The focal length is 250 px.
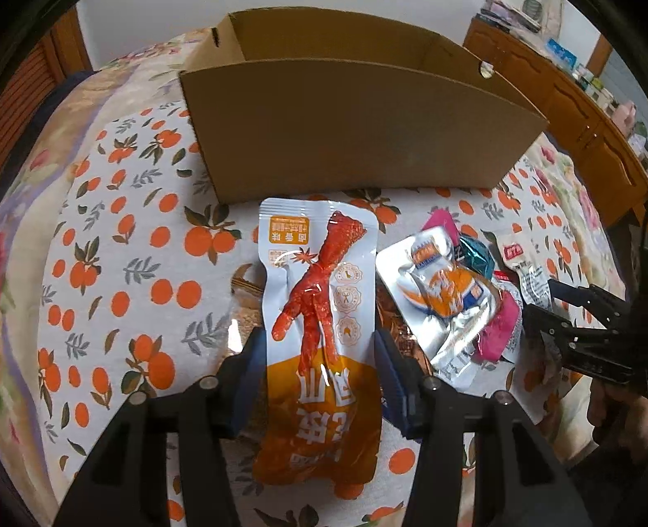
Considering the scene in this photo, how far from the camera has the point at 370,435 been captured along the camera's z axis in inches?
4.20

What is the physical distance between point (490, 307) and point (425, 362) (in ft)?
0.203

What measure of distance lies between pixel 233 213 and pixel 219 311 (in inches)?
3.23

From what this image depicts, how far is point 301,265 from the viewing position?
0.133 metres

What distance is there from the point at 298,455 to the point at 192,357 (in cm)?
9.5

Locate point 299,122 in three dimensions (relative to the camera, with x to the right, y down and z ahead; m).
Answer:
(-0.015, -0.085, 0.136)

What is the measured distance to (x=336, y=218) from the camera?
5.51 inches

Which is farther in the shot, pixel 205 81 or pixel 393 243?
pixel 393 243

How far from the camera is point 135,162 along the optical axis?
0.213 metres

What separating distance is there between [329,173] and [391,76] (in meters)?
0.093

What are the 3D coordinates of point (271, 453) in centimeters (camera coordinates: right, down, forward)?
(-2.7, 9.7, 10.0)

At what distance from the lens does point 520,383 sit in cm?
16.0

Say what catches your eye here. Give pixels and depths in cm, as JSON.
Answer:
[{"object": "cardboard box", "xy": [357, 131], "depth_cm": 15.1}, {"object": "chicken-foot packet", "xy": [319, 325], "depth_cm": 12.2}]

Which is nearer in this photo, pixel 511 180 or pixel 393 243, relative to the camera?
pixel 393 243

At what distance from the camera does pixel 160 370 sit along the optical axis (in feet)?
0.452

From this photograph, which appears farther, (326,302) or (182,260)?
(182,260)

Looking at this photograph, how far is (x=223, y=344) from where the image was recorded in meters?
0.153

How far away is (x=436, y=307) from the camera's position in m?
0.143
